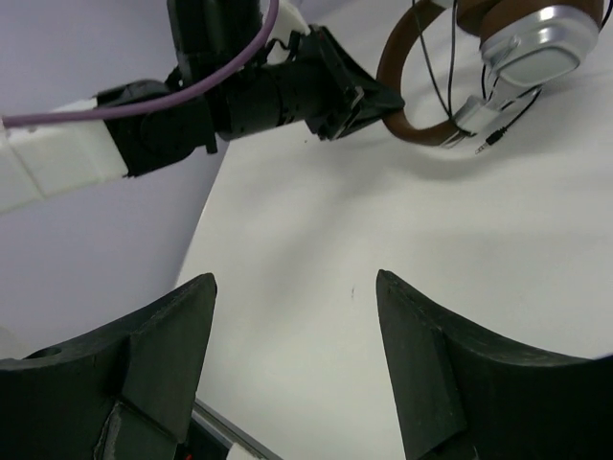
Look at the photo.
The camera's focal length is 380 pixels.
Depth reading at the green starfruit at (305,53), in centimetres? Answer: green starfruit not found
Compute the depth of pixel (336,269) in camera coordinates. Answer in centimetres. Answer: 44.4cm
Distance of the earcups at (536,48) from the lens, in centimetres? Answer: 25.7cm
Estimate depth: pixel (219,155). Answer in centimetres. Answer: 85.8cm
